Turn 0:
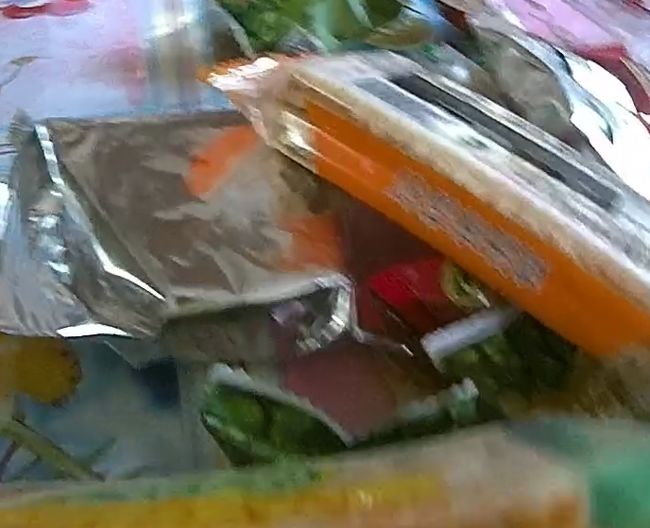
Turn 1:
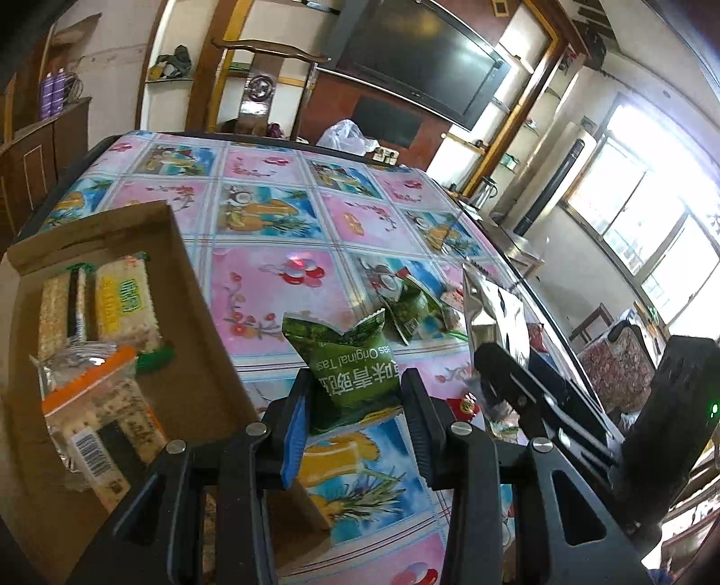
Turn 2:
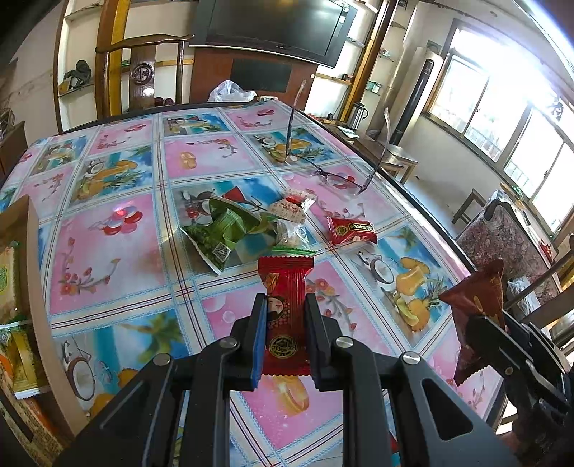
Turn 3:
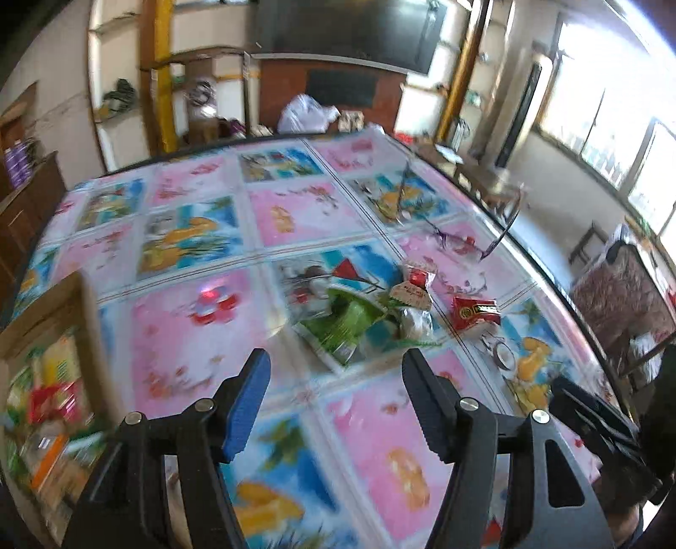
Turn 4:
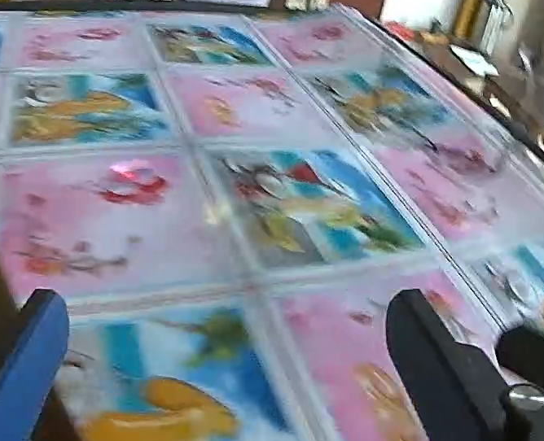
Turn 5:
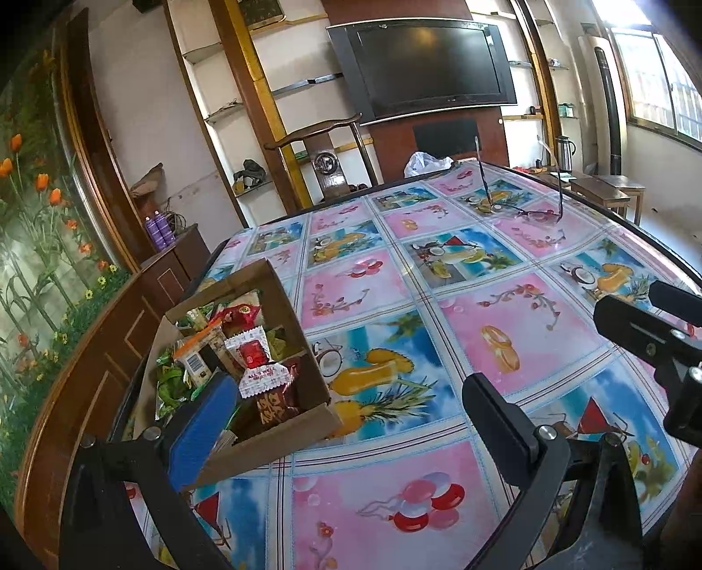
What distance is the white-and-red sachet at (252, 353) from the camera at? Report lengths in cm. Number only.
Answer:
19.6
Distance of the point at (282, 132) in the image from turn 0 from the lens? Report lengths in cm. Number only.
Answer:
12.2
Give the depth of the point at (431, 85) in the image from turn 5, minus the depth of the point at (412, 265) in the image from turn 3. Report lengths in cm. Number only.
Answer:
95.6
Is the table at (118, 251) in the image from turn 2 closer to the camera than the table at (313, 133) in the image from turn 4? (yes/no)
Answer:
Yes
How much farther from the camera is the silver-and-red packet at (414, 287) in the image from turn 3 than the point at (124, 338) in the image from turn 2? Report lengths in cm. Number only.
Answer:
10.8
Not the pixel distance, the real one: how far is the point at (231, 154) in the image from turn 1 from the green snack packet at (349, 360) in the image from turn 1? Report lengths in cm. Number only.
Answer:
46.3
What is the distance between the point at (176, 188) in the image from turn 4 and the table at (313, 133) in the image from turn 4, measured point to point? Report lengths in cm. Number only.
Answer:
15.3
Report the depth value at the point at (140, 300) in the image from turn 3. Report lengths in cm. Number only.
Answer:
19.9
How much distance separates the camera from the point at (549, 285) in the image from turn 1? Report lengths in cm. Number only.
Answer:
254.5
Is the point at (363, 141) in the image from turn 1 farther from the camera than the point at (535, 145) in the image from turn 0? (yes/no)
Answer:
Yes
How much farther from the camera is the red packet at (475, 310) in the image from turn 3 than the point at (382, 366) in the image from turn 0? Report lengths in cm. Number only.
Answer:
10.1
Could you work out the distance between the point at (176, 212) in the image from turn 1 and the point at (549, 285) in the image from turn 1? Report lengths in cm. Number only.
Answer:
326.8
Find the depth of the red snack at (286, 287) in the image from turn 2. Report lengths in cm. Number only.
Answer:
11.9
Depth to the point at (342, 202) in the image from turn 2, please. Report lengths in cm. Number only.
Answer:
28.9
